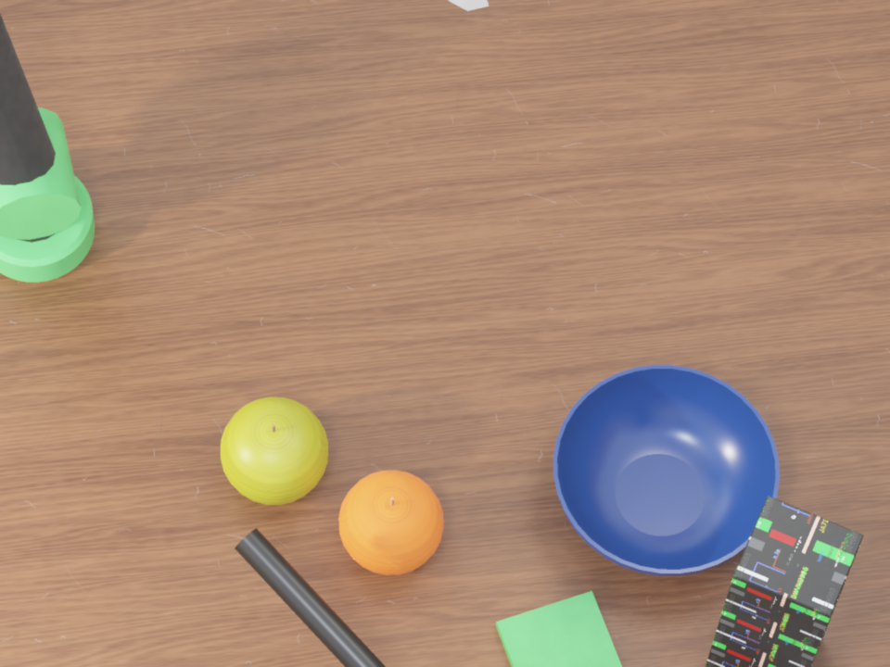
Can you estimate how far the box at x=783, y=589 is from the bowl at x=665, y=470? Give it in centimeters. 27
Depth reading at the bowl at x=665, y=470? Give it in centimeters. 249
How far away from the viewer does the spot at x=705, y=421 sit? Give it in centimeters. 249
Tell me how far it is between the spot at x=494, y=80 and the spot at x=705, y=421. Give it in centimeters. 35
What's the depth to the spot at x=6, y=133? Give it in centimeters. 236
